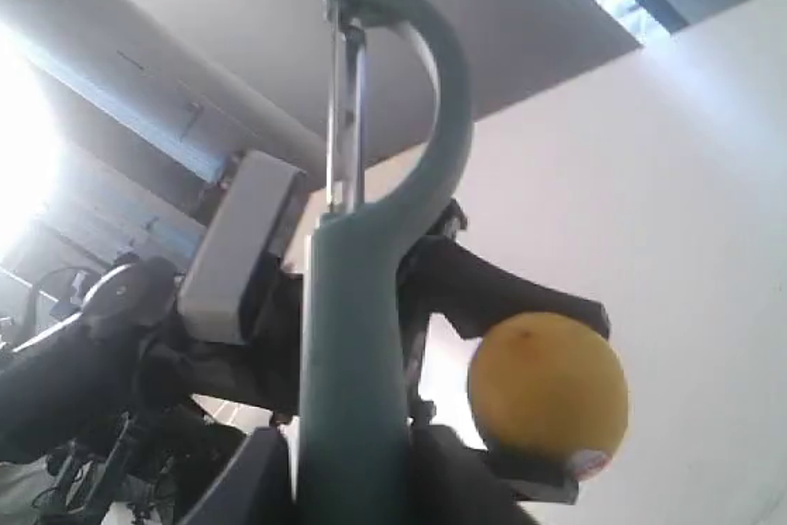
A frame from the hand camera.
In this image, is the lemon narrower than 13 centimetres?
a. Yes
b. No
Answer: a. Yes
Now determine: the lemon or the peeler, which is farther from the camera?
a. the peeler
b. the lemon
Answer: b. the lemon
